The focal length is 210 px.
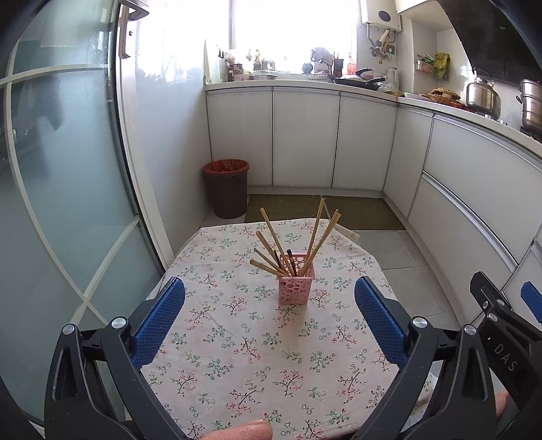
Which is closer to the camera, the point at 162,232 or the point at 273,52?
the point at 162,232

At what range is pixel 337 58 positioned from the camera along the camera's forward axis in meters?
1.281

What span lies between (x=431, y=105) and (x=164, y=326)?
118.9 cm

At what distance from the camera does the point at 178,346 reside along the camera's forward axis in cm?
35.6

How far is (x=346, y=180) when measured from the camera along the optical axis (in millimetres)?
1356

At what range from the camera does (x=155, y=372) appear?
0.292 metres

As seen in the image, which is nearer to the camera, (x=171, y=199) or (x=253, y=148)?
(x=171, y=199)

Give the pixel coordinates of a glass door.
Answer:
(61, 169)

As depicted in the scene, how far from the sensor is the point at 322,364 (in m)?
0.334

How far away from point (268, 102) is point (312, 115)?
0.268 metres

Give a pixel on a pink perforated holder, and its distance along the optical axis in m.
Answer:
(295,284), 0.420 m

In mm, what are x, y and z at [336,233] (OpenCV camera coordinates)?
(211, 38, 656)

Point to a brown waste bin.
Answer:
(226, 187)

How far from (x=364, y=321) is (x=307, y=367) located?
171mm

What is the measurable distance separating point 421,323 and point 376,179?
1.486 m

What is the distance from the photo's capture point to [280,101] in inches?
42.52

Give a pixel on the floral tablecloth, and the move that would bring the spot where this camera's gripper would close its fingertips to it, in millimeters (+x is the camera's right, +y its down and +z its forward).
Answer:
[236,338], offset (-72, 211, 255)

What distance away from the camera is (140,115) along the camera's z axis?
1.691 feet

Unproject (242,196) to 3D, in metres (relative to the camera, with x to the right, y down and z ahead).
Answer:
(-0.165, -0.144, 1.197)

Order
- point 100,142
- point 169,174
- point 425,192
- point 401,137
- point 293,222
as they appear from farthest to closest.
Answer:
point 401,137 > point 425,192 > point 169,174 > point 293,222 > point 100,142

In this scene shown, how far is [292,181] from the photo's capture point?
1.386 metres
